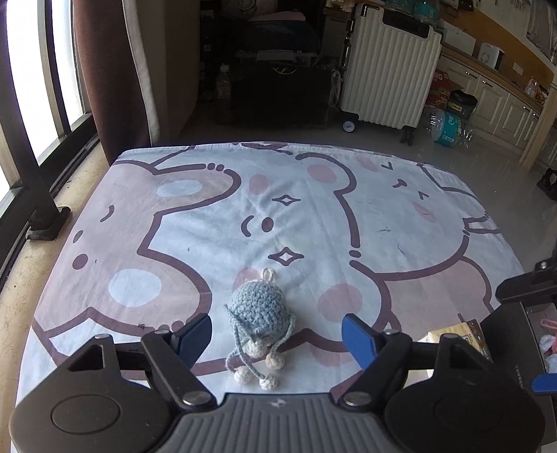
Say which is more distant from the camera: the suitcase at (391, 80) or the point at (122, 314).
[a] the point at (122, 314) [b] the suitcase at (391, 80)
b
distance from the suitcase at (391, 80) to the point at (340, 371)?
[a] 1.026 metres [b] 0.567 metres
a
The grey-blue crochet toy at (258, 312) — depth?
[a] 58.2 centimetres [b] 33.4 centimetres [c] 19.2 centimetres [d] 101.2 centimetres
c
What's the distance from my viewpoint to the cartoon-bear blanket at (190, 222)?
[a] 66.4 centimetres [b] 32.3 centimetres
b
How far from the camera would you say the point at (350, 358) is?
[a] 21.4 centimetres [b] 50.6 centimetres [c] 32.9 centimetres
a
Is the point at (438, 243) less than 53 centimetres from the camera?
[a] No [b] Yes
b
